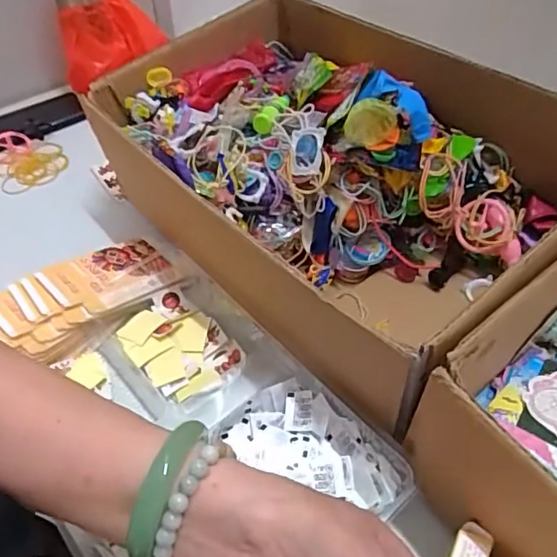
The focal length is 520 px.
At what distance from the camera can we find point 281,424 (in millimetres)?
409

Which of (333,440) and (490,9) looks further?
(490,9)

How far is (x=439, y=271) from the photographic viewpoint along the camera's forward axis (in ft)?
1.658

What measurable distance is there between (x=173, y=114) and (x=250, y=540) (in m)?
0.427

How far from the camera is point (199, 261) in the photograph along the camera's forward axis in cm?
48.2

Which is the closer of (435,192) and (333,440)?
(333,440)

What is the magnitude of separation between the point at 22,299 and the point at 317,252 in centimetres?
28.2

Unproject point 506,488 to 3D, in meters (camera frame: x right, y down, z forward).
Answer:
(0.130, 0.119, 0.286)

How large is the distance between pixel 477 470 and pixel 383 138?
29.3cm

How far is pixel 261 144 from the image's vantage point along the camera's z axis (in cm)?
50.4

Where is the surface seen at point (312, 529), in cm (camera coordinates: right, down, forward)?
(1.6, 11.8, 23.8)

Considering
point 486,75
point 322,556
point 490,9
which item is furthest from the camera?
point 490,9

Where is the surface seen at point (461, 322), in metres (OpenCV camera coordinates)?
(0.113, 0.027, 0.316)

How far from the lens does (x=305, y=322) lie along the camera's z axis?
38.1 centimetres

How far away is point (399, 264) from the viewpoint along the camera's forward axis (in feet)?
1.692

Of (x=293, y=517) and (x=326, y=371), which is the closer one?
(x=293, y=517)

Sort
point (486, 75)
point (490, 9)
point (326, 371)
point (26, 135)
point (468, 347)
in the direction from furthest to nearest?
1. point (490, 9)
2. point (26, 135)
3. point (486, 75)
4. point (326, 371)
5. point (468, 347)

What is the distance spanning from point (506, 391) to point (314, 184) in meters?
0.245

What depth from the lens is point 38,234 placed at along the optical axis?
24.53 inches

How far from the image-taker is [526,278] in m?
0.336

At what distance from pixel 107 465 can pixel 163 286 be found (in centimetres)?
27.8

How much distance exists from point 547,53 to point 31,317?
35.94 inches

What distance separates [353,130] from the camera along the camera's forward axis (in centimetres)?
46.1
